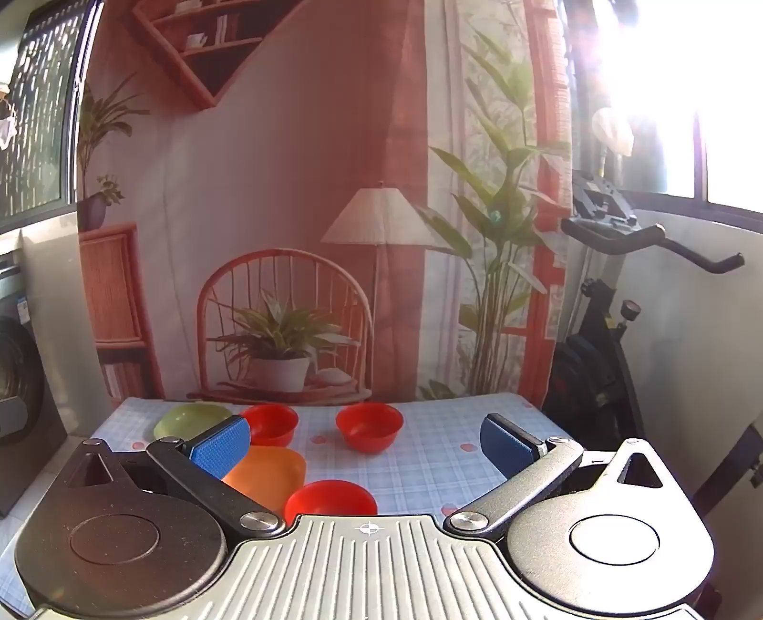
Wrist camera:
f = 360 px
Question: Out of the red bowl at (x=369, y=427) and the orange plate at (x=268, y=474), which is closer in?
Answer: the orange plate

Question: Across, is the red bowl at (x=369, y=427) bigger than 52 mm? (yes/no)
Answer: yes

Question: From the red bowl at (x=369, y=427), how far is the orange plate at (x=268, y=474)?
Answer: 0.213 m

